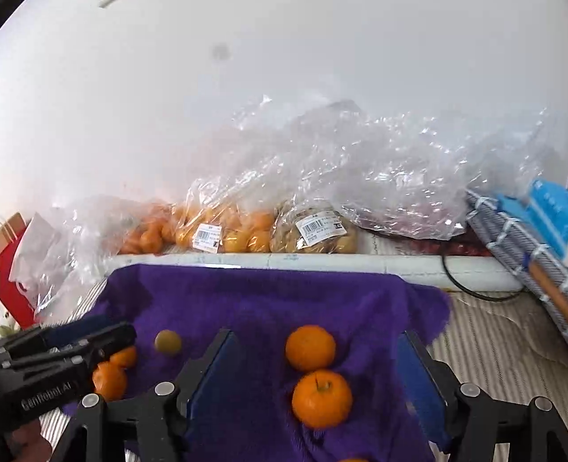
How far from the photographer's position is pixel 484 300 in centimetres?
22.6

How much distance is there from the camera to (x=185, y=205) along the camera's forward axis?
43.7cm

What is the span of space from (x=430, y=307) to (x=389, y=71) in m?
0.306

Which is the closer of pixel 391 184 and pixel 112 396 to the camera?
pixel 112 396

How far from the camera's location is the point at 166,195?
47.1 cm

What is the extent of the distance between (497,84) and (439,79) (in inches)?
3.87

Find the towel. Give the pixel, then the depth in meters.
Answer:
(267, 308), 0.271 meters

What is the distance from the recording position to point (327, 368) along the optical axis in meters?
0.199

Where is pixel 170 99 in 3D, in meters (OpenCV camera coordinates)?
(-0.189, -0.216, 0.384)

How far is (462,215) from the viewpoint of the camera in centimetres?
23.5

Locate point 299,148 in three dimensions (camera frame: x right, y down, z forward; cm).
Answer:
(1.9, -11.4, 36.7)

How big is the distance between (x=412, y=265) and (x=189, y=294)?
25.2cm

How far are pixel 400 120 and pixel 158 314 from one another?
374mm

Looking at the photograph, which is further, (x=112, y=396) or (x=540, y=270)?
(x=112, y=396)

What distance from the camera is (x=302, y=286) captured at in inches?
10.35

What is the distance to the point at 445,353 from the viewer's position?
0.192 m

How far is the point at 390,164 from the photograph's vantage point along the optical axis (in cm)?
32.4

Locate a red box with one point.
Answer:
[10,285]

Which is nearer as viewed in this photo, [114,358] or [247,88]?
[114,358]
